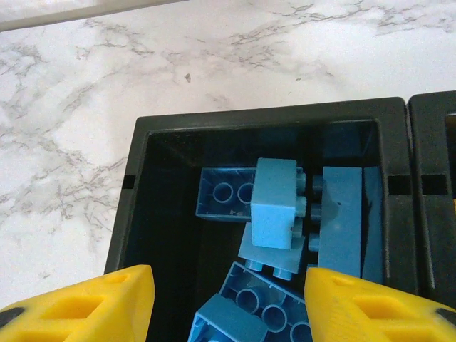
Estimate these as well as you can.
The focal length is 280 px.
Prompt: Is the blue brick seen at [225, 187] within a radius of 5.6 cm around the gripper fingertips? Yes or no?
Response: no

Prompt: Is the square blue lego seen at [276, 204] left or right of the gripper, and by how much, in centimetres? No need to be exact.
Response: Looks like 2 cm to the right.

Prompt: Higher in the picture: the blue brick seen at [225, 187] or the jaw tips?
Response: The blue brick seen at [225, 187] is higher in the picture.

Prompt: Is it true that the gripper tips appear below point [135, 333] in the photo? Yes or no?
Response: No.

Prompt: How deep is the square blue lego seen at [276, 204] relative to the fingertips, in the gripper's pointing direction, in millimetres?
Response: Estimated 35 mm.

